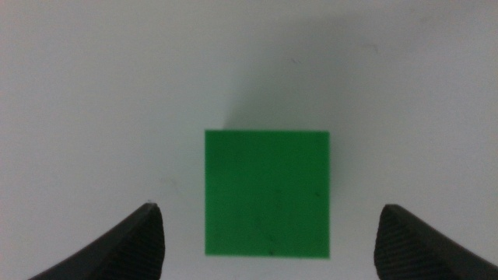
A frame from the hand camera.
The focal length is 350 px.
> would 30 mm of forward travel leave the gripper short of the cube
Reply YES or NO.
NO
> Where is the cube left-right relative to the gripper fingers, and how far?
right by 1 mm
